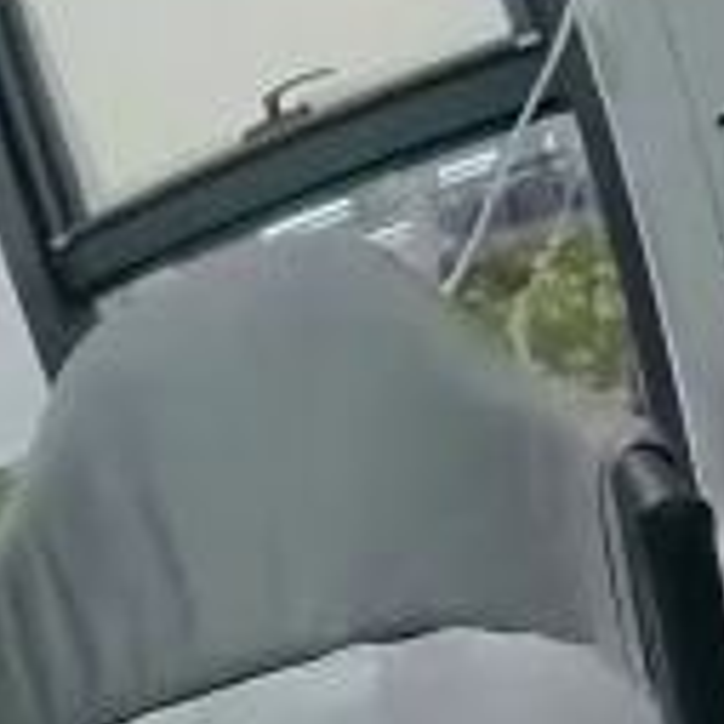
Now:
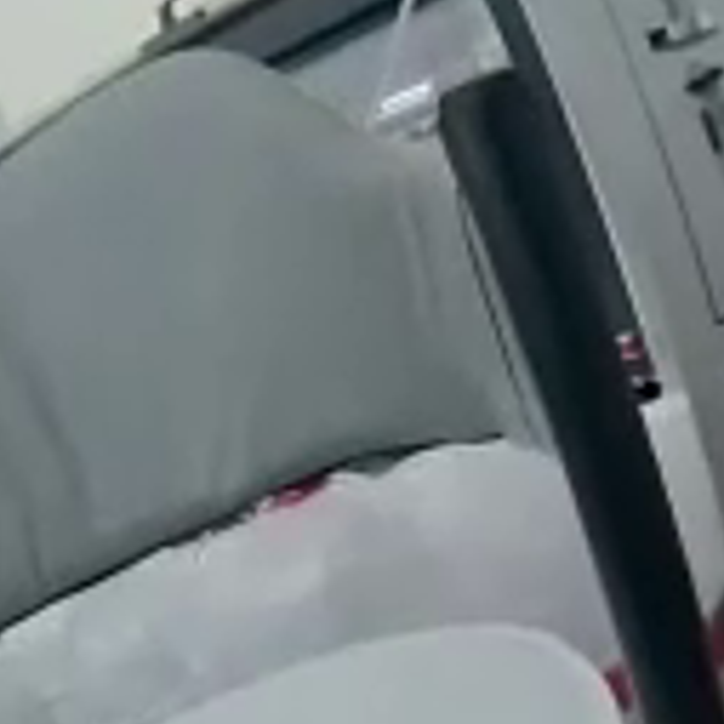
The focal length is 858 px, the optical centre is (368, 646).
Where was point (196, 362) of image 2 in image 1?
[313, 520]
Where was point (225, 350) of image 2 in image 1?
[342, 516]
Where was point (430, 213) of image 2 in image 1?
[560, 451]
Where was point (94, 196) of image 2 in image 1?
[234, 356]
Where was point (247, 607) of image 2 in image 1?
[301, 701]
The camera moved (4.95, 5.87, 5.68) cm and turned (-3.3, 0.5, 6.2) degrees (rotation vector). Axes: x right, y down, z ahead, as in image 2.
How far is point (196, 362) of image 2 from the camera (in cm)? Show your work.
In image 1: (313, 520)
Lens distortion: too large to triangulate
Depth by eye ≈ 48.0 cm
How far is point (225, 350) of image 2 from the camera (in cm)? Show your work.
In image 1: (342, 516)
Lens distortion: too large to triangulate
Depth by eye ≈ 47.0 cm
